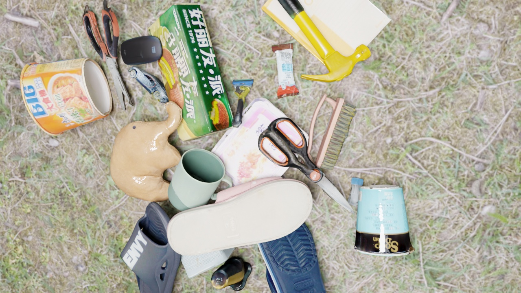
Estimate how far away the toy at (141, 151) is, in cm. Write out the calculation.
Edges: (166, 103), (165, 200)
Actual size across the view ≈ 19.1 cm
Size in pixels = sqrt((166 - 165)^2 + (200 - 103)^2) = 97 px
Focal length ≈ 370 px
Depth = focal length * actual size / size in pixels = 370 * 19.1 / 97 = 72.9 cm
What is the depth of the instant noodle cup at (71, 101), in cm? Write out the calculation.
Edges: (22, 95), (111, 95)
Actual size across the view ≈ 17.9 cm
Size in pixels = 111 - 22 = 89 px
Depth = focal length * actual size / size in pixels = 370 * 17.9 / 89 = 74.4 cm
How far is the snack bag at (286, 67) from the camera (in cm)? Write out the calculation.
Edges: (282, 44), (288, 96)
Actual size across the view ≈ 10.4 cm
Size in pixels = sqrt((288 - 282)^2 + (96 - 44)^2) = 52 px
Depth = focal length * actual size / size in pixels = 370 * 10.4 / 52 = 74.0 cm
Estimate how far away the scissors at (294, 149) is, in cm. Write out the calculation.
Edges: (267, 127), (353, 212)
Actual size across the view ≈ 22.2 cm
Size in pixels = sqrt((353 - 267)^2 + (212 - 127)^2) = 121 px
Depth = focal length * actual size / size in pixels = 370 * 22.2 / 121 = 67.9 cm
